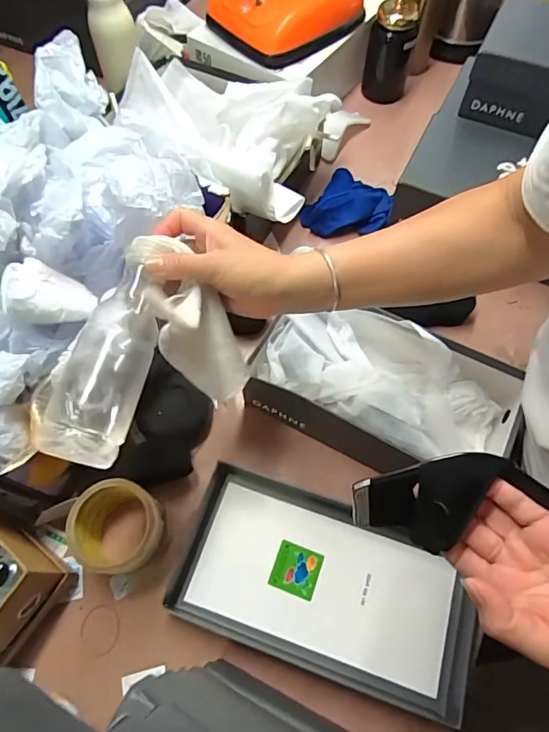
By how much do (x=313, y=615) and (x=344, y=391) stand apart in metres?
0.24

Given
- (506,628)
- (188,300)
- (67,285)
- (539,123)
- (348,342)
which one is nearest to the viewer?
(506,628)

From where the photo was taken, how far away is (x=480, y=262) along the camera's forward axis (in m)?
0.38

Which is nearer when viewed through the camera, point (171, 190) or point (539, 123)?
point (171, 190)

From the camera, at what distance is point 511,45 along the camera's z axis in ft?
2.00

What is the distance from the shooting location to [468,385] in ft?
1.83

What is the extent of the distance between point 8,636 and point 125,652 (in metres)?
0.11

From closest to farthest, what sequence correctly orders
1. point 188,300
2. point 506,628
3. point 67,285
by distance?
point 506,628
point 188,300
point 67,285

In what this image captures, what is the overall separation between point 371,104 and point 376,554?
2.500 feet

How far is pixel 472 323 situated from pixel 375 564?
1.128 ft

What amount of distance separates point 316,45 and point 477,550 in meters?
0.76

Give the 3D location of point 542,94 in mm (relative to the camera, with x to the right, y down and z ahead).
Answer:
(361, -366, 626)

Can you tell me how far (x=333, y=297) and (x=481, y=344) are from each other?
324 mm

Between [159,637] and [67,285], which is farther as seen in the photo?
[159,637]

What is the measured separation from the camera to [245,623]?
493 mm

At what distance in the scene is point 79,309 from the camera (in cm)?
44.0

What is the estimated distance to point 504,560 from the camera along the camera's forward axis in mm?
306

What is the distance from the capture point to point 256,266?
0.38 meters

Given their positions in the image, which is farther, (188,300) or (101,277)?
(101,277)

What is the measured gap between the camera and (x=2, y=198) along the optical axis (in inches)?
16.48

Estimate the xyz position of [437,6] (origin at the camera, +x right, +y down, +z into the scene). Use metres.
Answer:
(0.290, -0.638, 0.826)

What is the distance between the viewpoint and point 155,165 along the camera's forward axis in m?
0.47

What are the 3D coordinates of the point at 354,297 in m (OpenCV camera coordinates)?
(0.070, -0.059, 0.404)
